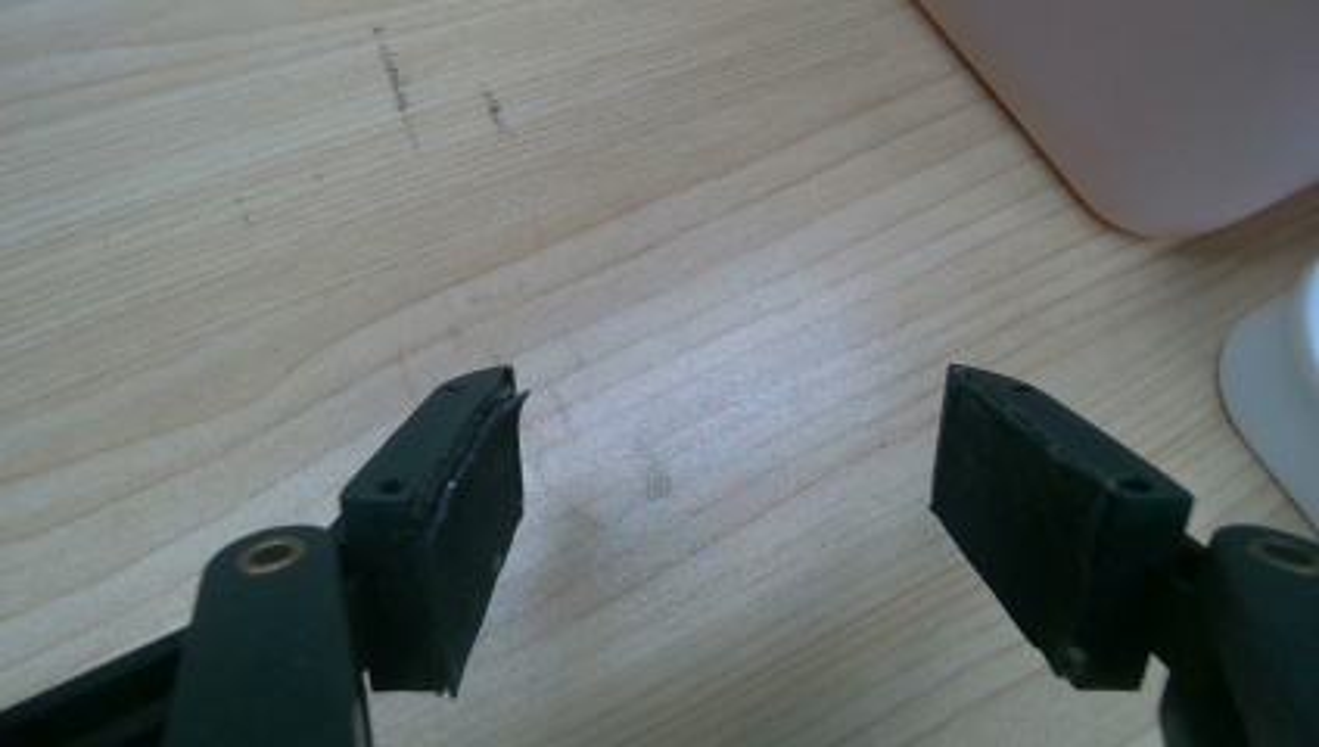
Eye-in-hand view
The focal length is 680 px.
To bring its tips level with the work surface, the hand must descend 1.1 inches.
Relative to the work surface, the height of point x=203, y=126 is 0.0 inches.
